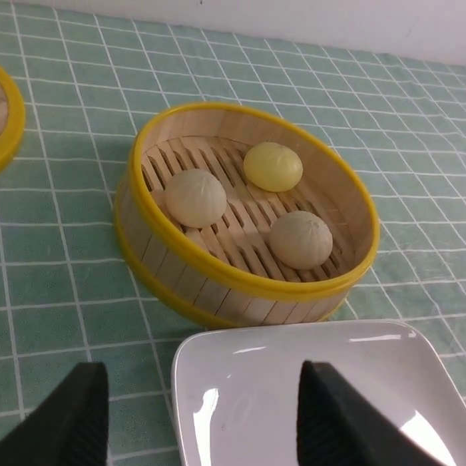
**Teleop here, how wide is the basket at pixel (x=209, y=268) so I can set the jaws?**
19.8 cm

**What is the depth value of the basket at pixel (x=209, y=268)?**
43.1 cm

